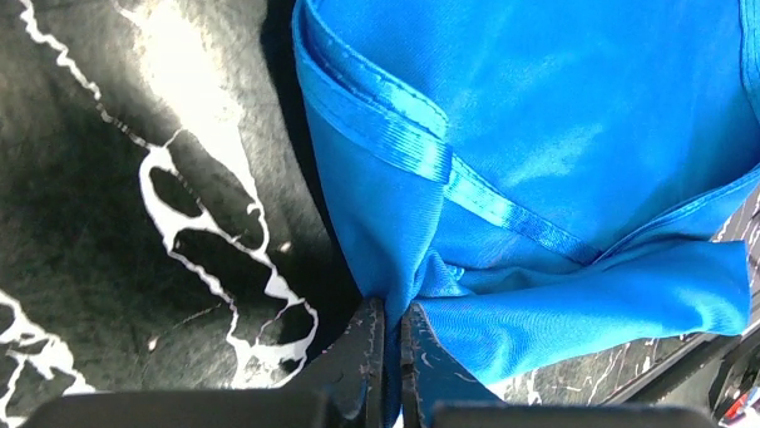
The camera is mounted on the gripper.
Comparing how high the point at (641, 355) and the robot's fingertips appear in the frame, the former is lower.
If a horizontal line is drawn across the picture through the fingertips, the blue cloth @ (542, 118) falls above it.
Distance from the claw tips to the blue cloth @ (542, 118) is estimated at 8.2 cm.
